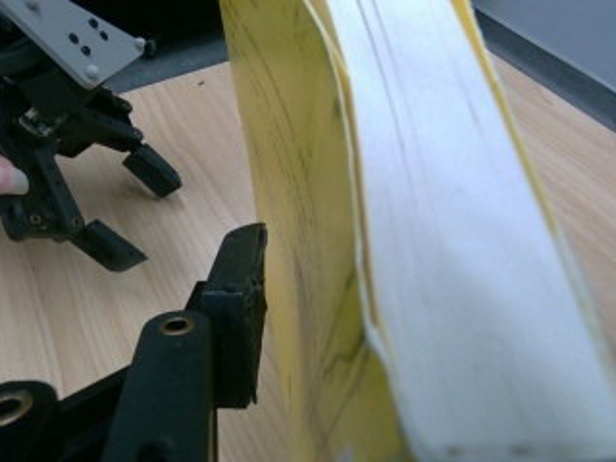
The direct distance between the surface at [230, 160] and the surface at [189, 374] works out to 30 cm.
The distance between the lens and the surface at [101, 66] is 20 cm.
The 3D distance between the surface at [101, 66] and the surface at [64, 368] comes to 17 cm.
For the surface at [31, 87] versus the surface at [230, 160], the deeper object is the surface at [230, 160].
